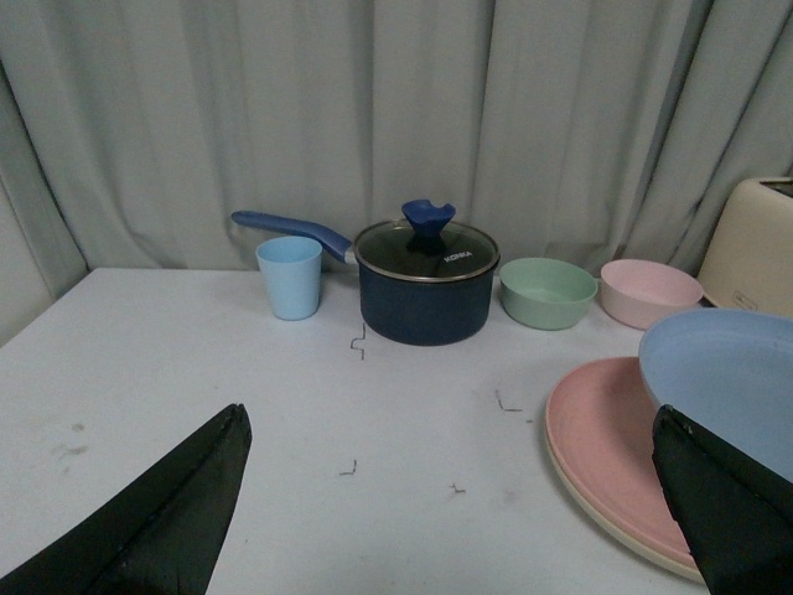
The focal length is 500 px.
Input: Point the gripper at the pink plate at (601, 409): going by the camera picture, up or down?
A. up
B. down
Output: B. down
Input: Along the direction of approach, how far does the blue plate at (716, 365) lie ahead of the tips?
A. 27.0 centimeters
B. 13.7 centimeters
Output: A. 27.0 centimeters
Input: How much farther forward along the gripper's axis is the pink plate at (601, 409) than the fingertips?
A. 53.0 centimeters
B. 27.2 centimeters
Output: B. 27.2 centimeters
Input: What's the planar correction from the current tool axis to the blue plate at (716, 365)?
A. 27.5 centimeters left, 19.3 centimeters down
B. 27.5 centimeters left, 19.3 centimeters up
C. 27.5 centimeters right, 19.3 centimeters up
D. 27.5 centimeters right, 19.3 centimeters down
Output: D. 27.5 centimeters right, 19.3 centimeters down
